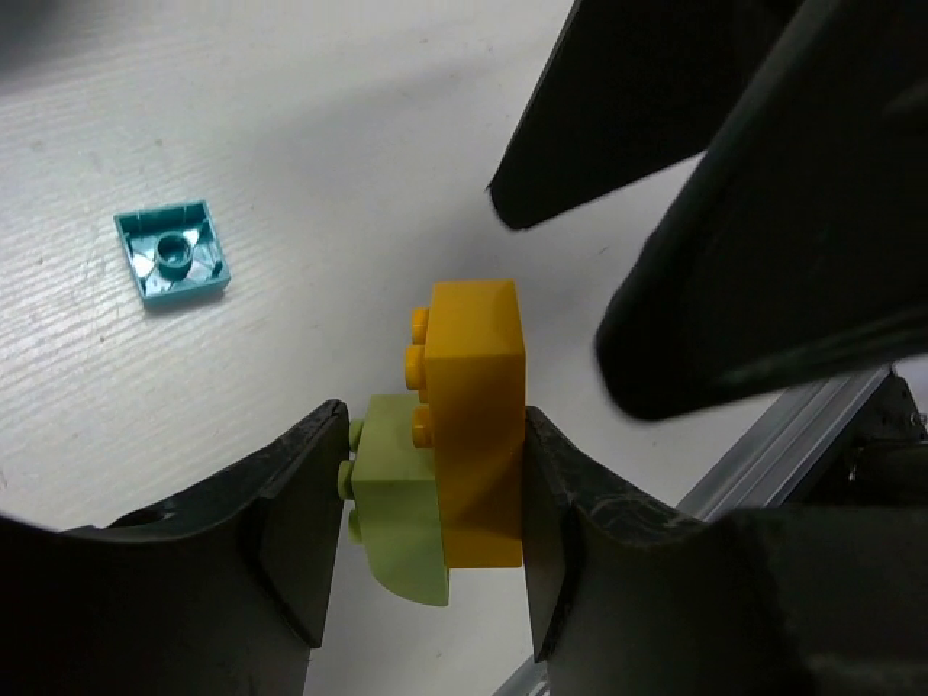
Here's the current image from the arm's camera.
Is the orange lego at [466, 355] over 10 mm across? yes
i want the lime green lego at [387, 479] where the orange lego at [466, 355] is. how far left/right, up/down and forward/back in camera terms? right: 17 mm, up: 27 mm, back: 16 mm
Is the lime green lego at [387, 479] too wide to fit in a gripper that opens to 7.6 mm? yes
